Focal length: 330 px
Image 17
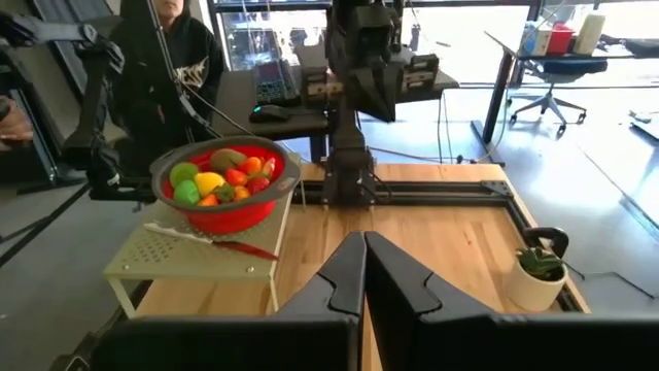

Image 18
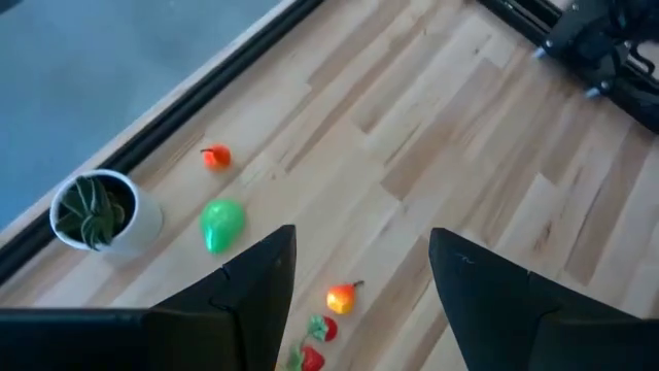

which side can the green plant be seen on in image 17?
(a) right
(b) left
a
